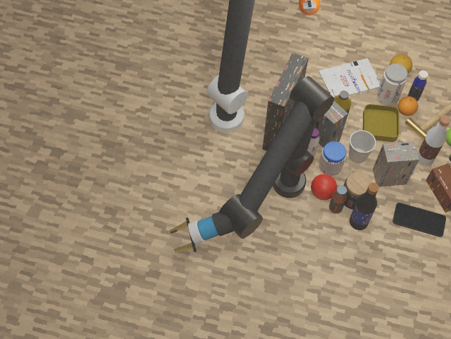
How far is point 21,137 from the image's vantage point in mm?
2306

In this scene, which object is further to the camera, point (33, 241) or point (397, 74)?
point (397, 74)

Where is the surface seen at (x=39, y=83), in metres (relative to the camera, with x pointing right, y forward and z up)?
(-0.649, 2.414, 0.299)

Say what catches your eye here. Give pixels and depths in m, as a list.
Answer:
- bottle (364, 207): 2.034 m
- tray (382, 121): 2.354 m

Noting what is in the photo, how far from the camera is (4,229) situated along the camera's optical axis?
7.025 ft

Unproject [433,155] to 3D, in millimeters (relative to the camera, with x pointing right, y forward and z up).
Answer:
(667, 2220, 44)

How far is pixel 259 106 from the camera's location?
2.38 metres

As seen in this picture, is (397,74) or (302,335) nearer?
(302,335)

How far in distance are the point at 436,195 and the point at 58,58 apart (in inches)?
54.52

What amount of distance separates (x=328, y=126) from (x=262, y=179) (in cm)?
47.2

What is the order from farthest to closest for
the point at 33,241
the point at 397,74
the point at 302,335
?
the point at 397,74 → the point at 33,241 → the point at 302,335

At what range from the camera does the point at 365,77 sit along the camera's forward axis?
7.988ft

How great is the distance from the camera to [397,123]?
233.3 centimetres

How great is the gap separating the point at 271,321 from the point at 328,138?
621mm

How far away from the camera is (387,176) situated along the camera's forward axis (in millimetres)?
2178

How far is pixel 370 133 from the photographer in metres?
2.23

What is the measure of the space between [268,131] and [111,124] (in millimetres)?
544

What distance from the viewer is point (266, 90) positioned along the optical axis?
241.6cm
